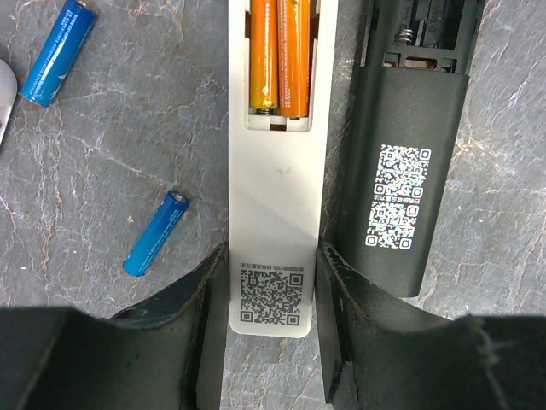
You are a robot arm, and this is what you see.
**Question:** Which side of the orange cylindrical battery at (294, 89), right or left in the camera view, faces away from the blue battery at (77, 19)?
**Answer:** Right

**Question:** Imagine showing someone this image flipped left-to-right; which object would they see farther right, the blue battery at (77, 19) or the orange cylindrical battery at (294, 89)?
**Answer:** The blue battery

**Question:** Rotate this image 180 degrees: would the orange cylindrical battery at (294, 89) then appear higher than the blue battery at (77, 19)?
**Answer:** Yes

